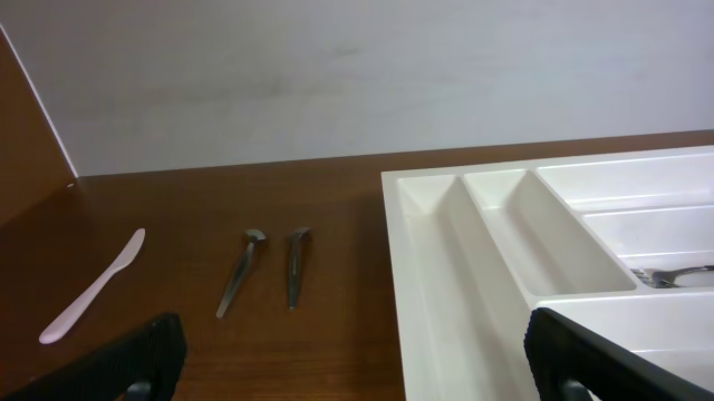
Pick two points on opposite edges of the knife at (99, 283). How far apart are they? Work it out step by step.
Real span ≈ 15.6 cm
Edges: (44, 343), (144, 235)
Span in the image = √((144 - 44)² + (343 - 235)²) = 147 px
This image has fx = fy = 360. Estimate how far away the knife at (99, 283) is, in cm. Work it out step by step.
Depth = focal length × real span / span in the image = 360 × 15.6 / 147 = 38.2 cm
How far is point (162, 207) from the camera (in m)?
0.522
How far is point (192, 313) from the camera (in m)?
0.333
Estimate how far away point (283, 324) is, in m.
0.313
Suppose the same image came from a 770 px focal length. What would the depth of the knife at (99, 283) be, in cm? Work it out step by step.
Depth = focal length × real span / span in the image = 770 × 15.6 / 147 = 81.7 cm
